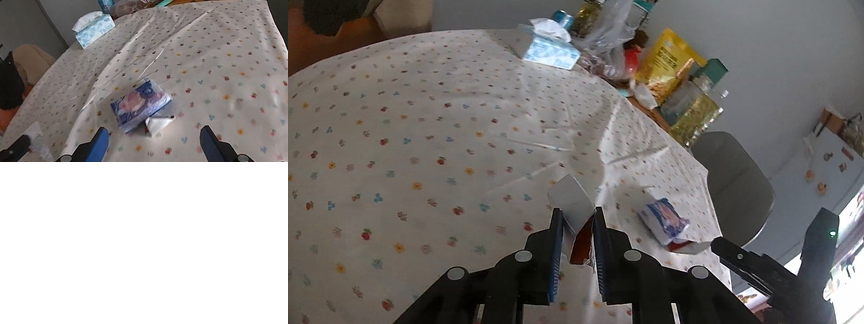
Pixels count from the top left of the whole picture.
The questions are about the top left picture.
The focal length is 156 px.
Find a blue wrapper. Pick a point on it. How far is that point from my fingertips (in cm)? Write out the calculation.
Where the fingertips would meet: at (154, 129), depth ≈ 12.9 cm
Blue wrapper: at (140, 107), depth ≈ 18.8 cm
Forward = object depth - fingertip depth = 18.8 - 12.9 = 5.9 cm
Right of the fingertips ≈ -1.6 cm
Down from the fingertips ≈ -1.2 cm
Distance = √(forward² + right² + down²) = √(5.9² + (-1.6)² + (-1.2)²) = 6.2 cm
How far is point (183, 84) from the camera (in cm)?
22.1
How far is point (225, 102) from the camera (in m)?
0.177
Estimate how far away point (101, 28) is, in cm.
47.9
